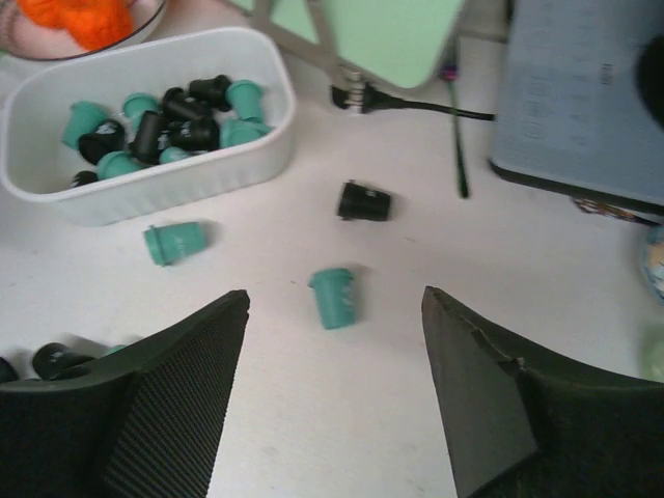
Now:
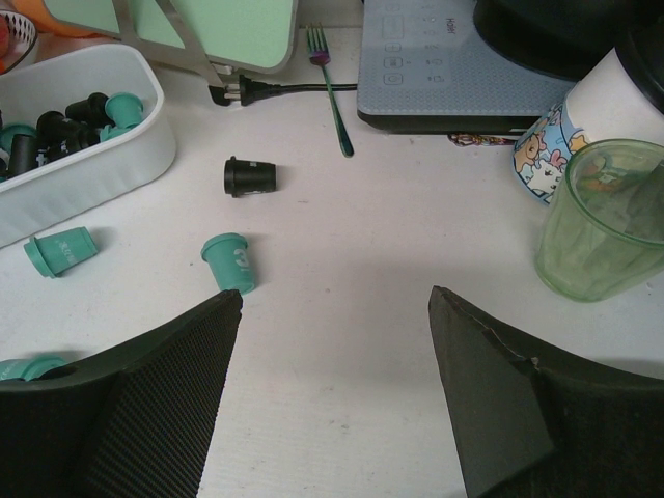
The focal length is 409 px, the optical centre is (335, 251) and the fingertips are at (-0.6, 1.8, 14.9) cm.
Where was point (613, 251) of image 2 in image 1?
out of view
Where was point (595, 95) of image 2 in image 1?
out of view
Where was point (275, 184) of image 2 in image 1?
[386, 215]
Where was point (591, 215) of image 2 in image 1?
out of view
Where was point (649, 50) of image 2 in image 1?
out of view
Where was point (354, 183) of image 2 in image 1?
[464, 230]
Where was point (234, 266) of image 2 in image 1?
[339, 303]
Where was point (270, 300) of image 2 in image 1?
[365, 338]
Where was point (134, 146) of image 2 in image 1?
[255, 154]
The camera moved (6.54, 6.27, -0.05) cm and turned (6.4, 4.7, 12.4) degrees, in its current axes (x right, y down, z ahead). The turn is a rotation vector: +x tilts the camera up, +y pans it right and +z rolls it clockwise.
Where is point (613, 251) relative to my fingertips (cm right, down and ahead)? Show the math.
Same point in image 1: out of view, so can't triangulate
Depth by eye ≈ 23.2 cm
Right of the camera ≈ 16.0 cm
Down from the camera ≈ 0.0 cm
Offset = (right, down, depth) - fingertips = (16.0, 0.0, 23.2) - (-0.6, 1.8, 14.9) = (16.6, -1.8, 8.3) cm
Would closing now pinch that exact spot? no
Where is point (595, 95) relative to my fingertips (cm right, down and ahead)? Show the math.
Same point in image 1: out of view, so can't triangulate
Depth by eye ≈ 26.4 cm
Right of the camera ≈ 17.0 cm
Down from the camera ≈ -10.2 cm
Offset = (right, down, depth) - fingertips = (17.0, -10.2, 26.4) - (-0.6, 1.8, 14.9) = (17.6, -12.0, 11.5) cm
Would closing now pinch that exact spot? no
